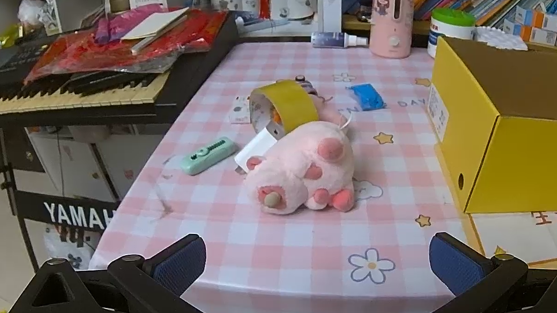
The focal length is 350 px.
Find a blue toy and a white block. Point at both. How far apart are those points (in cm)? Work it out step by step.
Blue toy: at (366, 96), depth ≈ 48.3 cm
White block: at (255, 151), depth ≈ 34.6 cm
Gap across the image ≈ 15.3 cm
Depth gap = 48.3 − 34.6 = 13.7 cm
Total distance = √(gap across the image² + depth gap²) = √(15.3² + 13.7²) = 20.5 cm
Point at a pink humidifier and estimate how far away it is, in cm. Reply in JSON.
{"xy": [394, 17], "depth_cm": 60.6}
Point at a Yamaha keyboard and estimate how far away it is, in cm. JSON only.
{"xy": [63, 93], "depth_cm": 54.0}
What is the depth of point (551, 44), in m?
0.70
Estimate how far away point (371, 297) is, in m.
0.26
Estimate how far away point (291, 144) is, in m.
0.31
